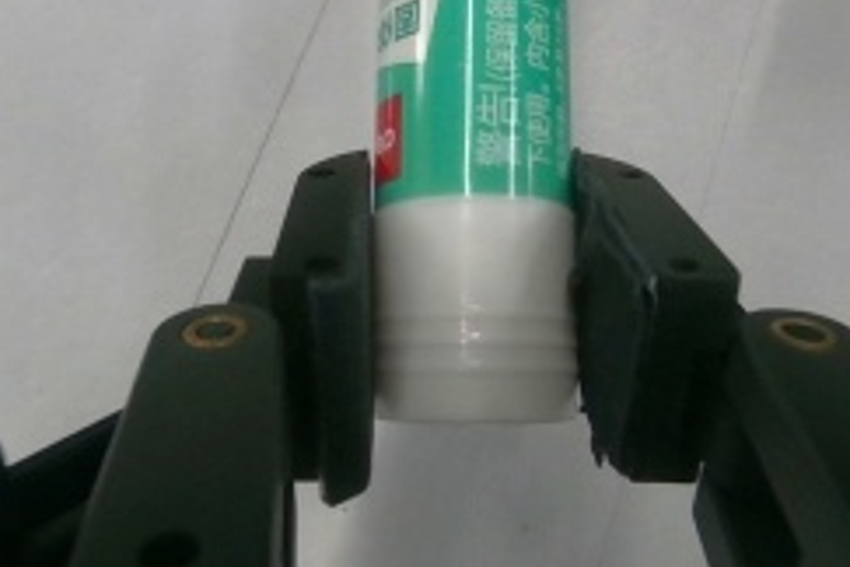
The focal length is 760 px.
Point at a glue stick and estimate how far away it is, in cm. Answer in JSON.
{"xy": [473, 330], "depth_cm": 7.9}
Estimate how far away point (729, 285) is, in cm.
7.2
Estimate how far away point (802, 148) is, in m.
0.165
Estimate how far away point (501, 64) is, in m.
0.083
